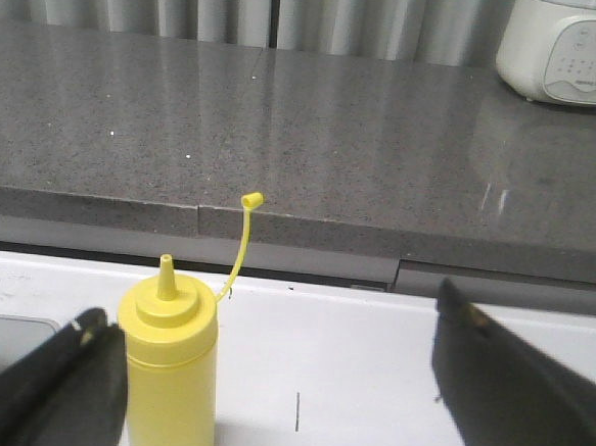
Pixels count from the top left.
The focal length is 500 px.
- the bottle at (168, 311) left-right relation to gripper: left
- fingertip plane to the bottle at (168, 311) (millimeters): 153
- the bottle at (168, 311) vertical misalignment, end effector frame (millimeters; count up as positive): -91
